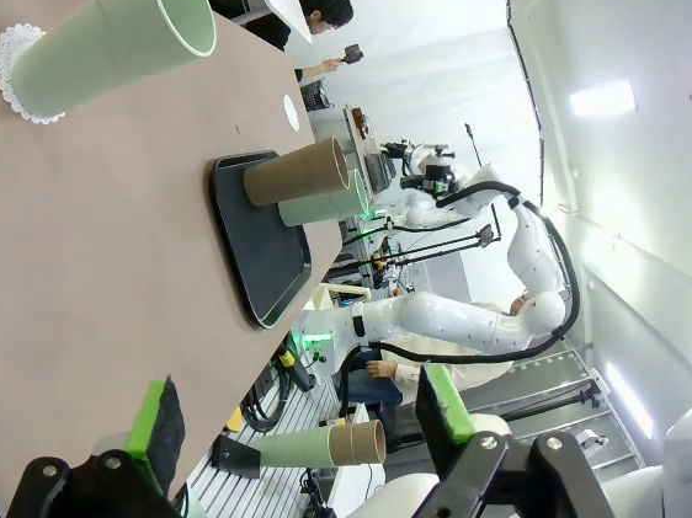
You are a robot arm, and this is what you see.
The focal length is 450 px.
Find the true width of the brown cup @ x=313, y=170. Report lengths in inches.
Around 2.8 inches
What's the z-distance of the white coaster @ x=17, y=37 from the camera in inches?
Around 12.0 inches
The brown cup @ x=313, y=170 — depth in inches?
Around 26.3 inches
